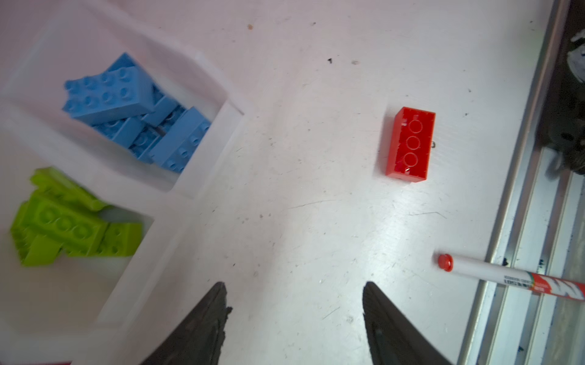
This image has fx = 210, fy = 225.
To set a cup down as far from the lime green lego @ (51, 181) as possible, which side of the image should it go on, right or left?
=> right
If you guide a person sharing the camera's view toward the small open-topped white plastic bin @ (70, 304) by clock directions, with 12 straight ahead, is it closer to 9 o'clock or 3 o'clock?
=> 9 o'clock
